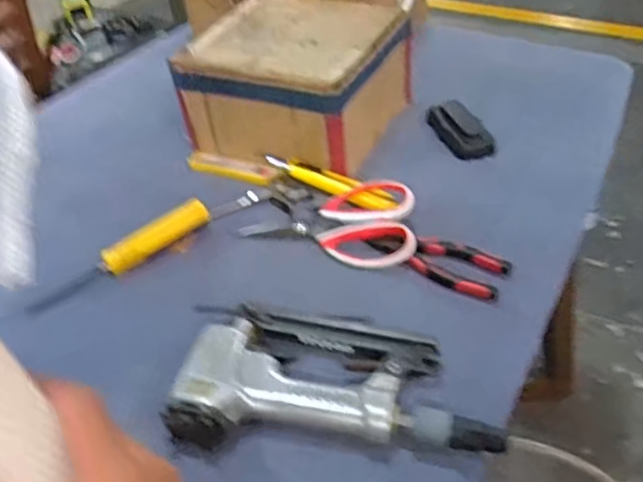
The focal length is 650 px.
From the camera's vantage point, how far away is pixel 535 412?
4.545 ft

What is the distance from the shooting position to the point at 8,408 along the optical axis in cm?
26.6

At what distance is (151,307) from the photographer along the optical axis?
0.637 metres

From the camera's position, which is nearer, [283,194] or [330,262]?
[330,262]

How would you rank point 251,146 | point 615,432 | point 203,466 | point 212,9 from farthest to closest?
1. point 615,432
2. point 212,9
3. point 251,146
4. point 203,466

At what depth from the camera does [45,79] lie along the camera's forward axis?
1.425 m

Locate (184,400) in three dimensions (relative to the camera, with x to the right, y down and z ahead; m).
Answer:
(-0.103, 0.120, 0.495)

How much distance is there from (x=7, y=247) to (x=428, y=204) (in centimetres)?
56.6

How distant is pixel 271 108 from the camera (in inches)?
28.72

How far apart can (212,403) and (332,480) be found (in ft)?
0.346

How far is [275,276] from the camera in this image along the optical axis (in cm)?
65.4

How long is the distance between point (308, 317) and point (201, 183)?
272 mm

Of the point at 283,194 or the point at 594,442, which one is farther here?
the point at 594,442

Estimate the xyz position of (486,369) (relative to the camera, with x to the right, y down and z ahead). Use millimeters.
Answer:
(143, 111, 561)

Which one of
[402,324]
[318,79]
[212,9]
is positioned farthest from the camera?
[212,9]

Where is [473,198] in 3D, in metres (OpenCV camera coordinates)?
(0.175, -0.049, 0.745)

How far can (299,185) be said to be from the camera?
2.422 feet

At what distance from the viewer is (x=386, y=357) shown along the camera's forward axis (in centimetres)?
55.0

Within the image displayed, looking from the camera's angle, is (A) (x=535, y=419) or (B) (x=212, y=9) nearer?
(B) (x=212, y=9)

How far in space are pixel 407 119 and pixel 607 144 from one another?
323 mm

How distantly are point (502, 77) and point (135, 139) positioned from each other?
62.1cm

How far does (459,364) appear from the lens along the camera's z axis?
1.867 feet

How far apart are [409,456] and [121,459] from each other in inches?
10.43
